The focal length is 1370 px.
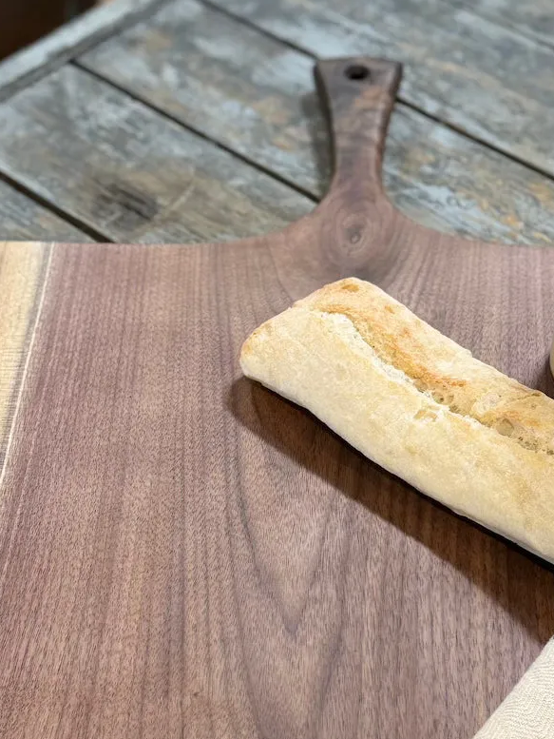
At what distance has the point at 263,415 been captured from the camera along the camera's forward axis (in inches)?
29.7

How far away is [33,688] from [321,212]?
39 cm

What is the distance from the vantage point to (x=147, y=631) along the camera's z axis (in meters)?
0.65

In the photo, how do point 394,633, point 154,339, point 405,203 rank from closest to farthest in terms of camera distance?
point 394,633, point 154,339, point 405,203

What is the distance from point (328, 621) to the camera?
2.13 ft

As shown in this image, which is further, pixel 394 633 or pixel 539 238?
pixel 539 238

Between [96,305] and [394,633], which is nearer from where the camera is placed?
[394,633]

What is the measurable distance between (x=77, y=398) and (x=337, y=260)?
7.5 inches

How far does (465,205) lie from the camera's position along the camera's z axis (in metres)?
0.95

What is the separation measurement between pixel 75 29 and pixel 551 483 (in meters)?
0.65

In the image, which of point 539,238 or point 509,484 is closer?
point 509,484

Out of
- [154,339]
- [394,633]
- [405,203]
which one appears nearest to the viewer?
[394,633]

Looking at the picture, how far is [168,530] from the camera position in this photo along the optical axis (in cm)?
69

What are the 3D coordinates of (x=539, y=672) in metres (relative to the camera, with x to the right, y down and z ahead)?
(0.12, 0.13, 0.60)

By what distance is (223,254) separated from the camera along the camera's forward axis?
33.7 inches

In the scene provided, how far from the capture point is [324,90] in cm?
100

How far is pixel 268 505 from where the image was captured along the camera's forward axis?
70 centimetres

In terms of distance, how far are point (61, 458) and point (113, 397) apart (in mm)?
52

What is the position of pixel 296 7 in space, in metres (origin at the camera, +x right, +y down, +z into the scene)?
(0.02, -0.29, 1.14)

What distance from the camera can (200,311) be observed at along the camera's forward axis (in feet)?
2.68

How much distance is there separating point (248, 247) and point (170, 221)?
107 mm

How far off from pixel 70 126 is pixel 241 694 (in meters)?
0.55

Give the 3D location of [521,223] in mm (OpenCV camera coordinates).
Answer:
(165, -99, 932)
